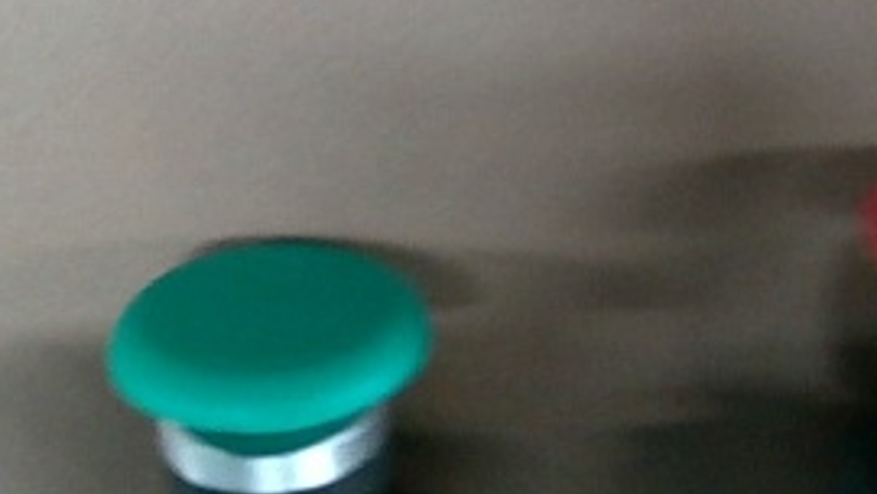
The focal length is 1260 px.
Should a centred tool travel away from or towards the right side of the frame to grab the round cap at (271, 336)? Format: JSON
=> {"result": "away from"}
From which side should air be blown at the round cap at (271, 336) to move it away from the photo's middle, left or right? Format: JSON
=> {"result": "right"}
